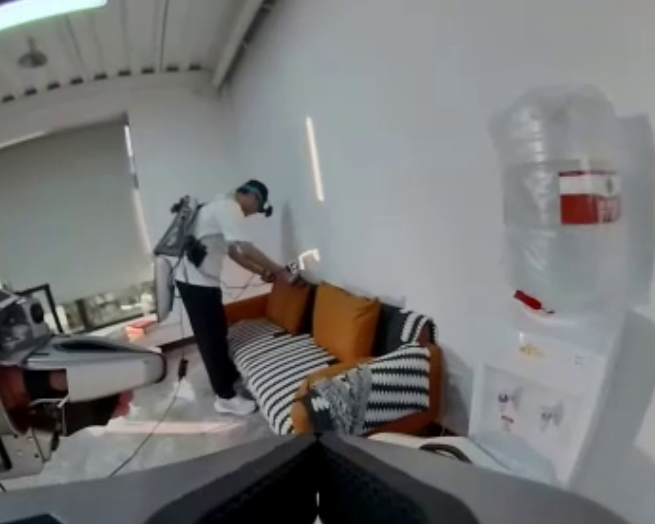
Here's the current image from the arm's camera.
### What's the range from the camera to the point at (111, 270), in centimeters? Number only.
241.9

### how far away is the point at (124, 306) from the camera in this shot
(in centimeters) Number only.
249.0

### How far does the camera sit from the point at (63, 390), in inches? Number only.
5.7

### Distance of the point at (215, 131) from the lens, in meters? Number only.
2.697

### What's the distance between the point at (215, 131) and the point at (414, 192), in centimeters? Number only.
242.6

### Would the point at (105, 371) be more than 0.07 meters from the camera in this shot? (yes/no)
yes

